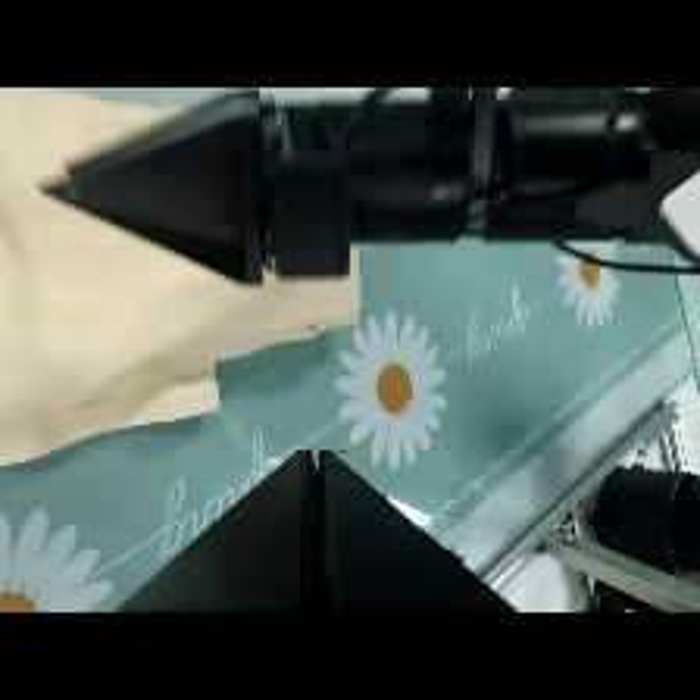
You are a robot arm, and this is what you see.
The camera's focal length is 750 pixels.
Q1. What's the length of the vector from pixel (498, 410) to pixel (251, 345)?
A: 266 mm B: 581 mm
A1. A

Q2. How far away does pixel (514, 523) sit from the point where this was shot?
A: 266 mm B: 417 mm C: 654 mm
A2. C

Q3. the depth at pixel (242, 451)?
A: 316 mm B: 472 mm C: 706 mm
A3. B

